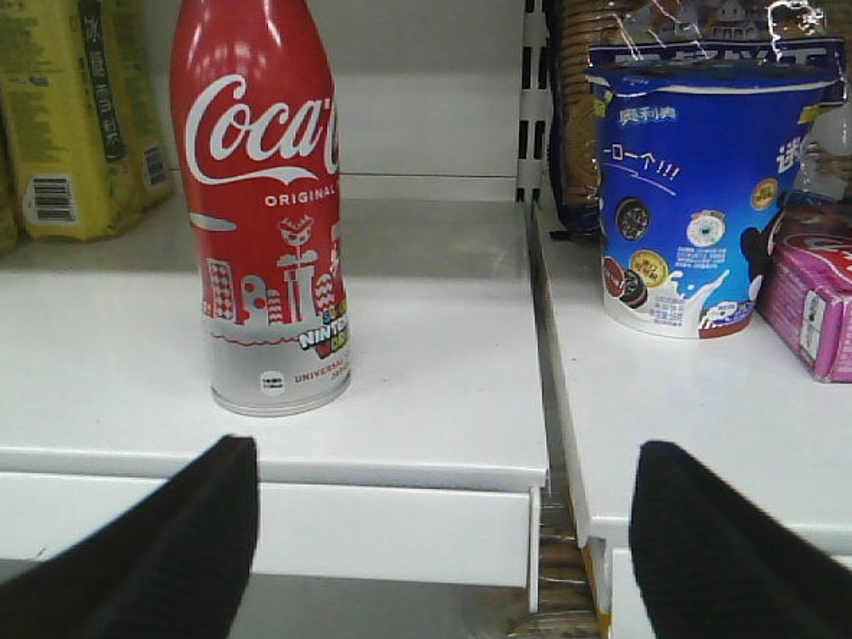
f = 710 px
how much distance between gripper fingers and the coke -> 14.4 cm
